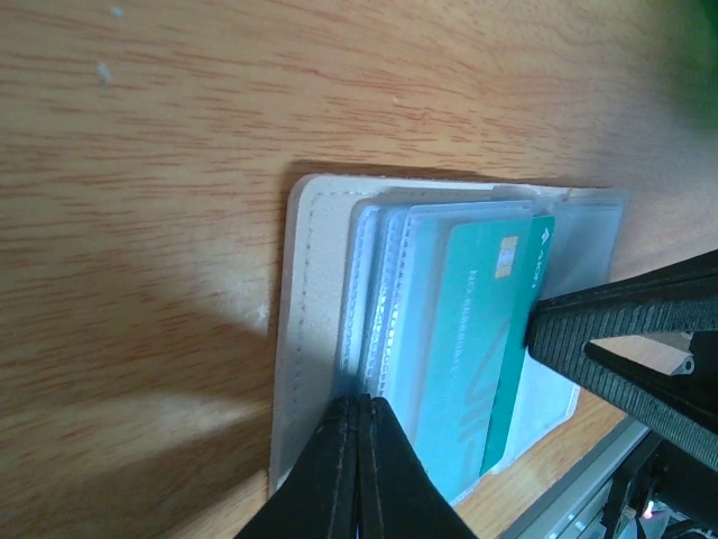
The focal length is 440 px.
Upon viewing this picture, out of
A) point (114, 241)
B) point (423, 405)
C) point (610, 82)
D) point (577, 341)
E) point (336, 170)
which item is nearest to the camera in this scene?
point (114, 241)

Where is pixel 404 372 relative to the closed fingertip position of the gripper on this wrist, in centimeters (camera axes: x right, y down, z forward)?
(1.0, -1.0, 0.2)

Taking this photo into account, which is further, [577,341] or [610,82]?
[610,82]

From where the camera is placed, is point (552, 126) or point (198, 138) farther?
point (552, 126)

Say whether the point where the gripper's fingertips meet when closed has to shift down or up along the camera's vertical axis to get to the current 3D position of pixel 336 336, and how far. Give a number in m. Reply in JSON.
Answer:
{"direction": "up", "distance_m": 0.020}

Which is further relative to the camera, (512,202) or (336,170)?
(512,202)

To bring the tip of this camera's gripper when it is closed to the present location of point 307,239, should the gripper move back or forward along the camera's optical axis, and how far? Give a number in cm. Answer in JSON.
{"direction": "back", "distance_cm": 1.7}

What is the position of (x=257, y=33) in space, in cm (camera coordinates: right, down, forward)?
(-1.5, -3.5, 6.6)

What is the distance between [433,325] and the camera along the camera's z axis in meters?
0.099

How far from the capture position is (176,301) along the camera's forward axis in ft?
0.227

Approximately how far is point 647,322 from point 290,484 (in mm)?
106

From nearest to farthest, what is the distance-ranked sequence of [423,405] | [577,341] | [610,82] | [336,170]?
[336,170], [423,405], [577,341], [610,82]

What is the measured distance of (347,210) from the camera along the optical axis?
0.081 metres

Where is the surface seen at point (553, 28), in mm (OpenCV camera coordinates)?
(53, -64, 117)

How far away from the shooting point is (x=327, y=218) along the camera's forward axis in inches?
3.12

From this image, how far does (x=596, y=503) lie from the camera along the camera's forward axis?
30.7 centimetres

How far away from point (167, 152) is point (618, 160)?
170 mm

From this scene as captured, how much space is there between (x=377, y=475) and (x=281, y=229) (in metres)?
0.043

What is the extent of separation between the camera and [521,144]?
121 mm

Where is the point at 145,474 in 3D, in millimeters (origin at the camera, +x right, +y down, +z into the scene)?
(-36, 35, 74)

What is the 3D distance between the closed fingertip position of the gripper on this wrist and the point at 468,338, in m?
0.035

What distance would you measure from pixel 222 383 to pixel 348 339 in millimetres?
25

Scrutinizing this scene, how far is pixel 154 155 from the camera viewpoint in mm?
61

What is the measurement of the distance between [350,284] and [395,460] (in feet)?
0.107

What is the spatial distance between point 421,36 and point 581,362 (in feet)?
0.326

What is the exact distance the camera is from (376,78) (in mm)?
83

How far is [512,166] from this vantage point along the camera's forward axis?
121 mm
